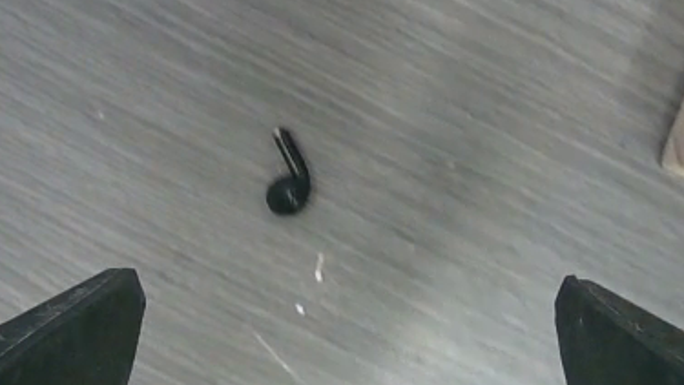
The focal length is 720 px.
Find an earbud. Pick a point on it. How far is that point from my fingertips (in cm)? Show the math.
Where the fingertips would meet: pixel (344, 290), depth: about 14.9 cm
Earbud: pixel (289, 183), depth: about 26.4 cm
Forward = object depth - fingertip depth = 26.4 - 14.9 = 11.5 cm
Right of the fingertips: about -2.2 cm
Down from the fingertips: about -2.6 cm
Straight-line distance = sqrt(forward^2 + right^2 + down^2) = sqrt(11.5^2 + (-2.2)^2 + (-2.6)^2) = 12.0 cm
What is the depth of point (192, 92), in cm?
26.7
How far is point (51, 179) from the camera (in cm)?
26.9
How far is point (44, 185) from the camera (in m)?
0.269
